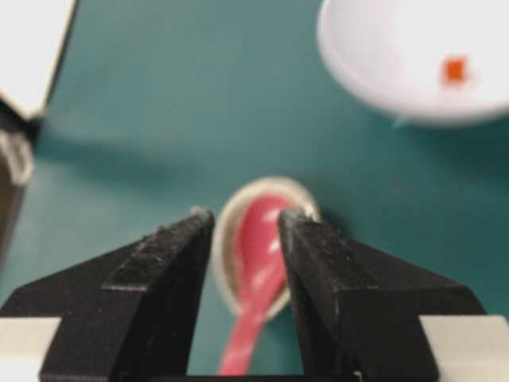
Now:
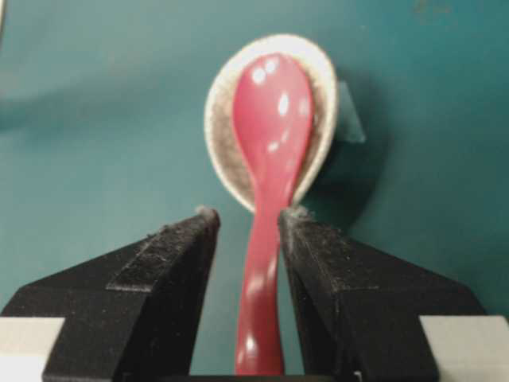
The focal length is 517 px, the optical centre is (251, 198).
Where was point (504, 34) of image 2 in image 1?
[448, 227]
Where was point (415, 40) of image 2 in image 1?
[386, 208]
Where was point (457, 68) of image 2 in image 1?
[409, 242]
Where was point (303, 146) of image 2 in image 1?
[284, 273]
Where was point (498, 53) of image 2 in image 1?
[439, 241]
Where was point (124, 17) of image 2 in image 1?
[170, 93]
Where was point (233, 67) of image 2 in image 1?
[248, 191]
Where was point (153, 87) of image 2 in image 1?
[182, 168]
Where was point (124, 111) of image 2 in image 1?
[154, 181]
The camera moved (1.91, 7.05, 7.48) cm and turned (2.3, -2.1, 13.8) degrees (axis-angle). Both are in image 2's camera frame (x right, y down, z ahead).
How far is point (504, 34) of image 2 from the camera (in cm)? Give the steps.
Match in image 1: (448, 227)
Lens distortion: small
Corrected for the turn = (448, 227) rotated by (-2.3, 2.1, -13.8) degrees = (474, 197)
Parallax in y = 197 - 34 = 163 px
Pixels from centre = 197 - 198 = -1 px
Depth = (focal length * move down - pixels from centre * move ahead) / parallax = (517 * 7.05 - (-1) * 7.48) / 163 = (3644.85 - (-7.48)) / 163 = 3652.33 / 163 = 22.4 cm
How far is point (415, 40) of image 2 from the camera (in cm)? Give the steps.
Match in image 1: (386, 208)
Lens distortion: small
Corrected for the turn = (386, 208) rotated by (-2.3, 2.1, -13.8) degrees = (407, 194)
Parallax in y = 194 - 40 = 154 px
Pixels from centre = 194 - 198 = -4 px
Depth = (focal length * move down - pixels from centre * move ahead) / parallax = (517 * 7.05 - (-4) * 7.48) / 154 = (3644.85 - (-29.92)) / 154 = 3674.77 / 154 = 23.9 cm
